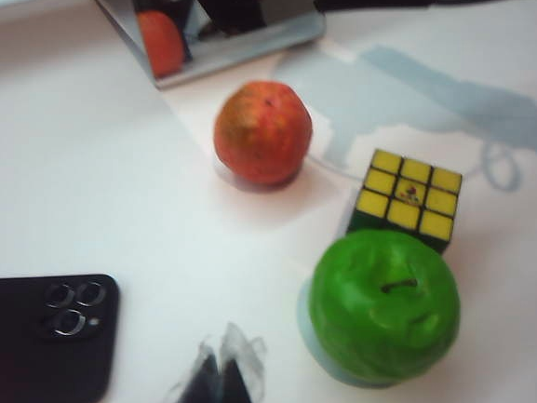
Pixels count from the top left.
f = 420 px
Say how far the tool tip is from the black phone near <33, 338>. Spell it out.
Two hundred five millimetres
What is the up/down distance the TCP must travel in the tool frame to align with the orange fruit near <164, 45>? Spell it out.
Up by twenty-one millimetres
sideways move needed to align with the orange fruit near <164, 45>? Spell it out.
Left by eighty millimetres
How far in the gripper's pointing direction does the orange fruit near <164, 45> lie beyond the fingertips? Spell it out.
Three hundred thirty-six millimetres
